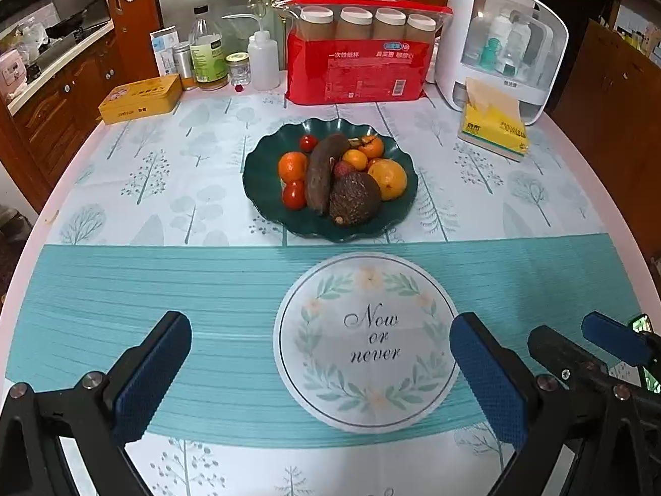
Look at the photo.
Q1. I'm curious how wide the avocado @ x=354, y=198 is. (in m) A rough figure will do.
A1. It's about 0.06 m across.

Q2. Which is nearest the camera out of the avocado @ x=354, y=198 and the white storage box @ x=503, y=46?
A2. The avocado is closer.

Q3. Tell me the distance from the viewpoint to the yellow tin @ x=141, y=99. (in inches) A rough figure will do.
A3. Looks like 21 in.

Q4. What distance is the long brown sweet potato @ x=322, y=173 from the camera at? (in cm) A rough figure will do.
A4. Approximately 38 cm.

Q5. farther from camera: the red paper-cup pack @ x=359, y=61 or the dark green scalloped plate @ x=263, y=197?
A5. I think the red paper-cup pack.

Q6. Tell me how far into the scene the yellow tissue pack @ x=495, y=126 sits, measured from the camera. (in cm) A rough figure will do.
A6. Roughly 47 cm from the viewpoint.

